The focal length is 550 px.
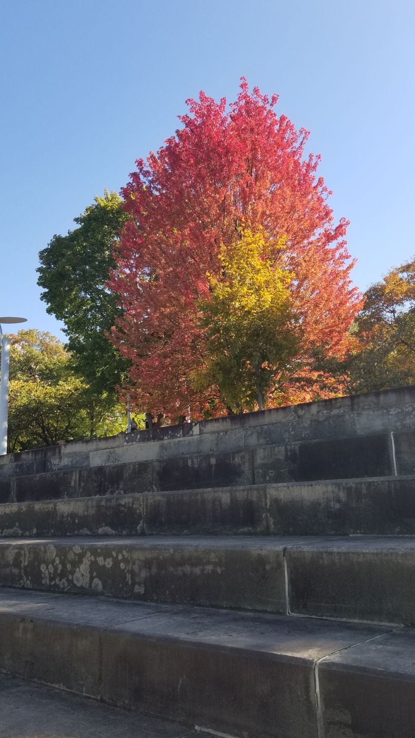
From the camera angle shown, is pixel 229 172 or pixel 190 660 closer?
pixel 190 660

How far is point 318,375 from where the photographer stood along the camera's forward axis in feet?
58.0

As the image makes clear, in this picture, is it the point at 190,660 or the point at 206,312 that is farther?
the point at 206,312

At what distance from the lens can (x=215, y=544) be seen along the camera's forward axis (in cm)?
377

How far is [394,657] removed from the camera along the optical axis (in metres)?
2.26

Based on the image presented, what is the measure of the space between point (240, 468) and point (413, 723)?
4.24 metres

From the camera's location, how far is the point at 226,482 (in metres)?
6.28

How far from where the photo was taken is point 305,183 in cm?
1725

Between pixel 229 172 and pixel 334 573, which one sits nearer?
pixel 334 573

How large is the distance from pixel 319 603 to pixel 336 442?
257cm

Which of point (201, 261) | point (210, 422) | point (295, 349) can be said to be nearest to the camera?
point (210, 422)

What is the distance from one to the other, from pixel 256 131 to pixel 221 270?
16.4 feet

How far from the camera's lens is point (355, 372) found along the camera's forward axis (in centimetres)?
2034

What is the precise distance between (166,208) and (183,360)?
15.9ft

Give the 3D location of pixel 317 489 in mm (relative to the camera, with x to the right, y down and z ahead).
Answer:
(843, 927, 4211)

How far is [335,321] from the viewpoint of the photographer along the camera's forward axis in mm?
15141

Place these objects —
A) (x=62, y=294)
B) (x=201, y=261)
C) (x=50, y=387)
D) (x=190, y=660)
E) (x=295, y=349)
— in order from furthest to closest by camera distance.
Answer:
(x=50, y=387)
(x=62, y=294)
(x=201, y=261)
(x=295, y=349)
(x=190, y=660)

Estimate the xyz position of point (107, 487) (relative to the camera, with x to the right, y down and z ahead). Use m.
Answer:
(-1.38, 1.64, 7.57)

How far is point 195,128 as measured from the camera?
17.5 m

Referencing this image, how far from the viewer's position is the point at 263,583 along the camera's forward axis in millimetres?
3348

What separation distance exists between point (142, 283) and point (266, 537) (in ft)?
45.5

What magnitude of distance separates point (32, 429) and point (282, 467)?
134 ft

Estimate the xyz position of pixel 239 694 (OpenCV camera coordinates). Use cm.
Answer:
(15, 151, 254)
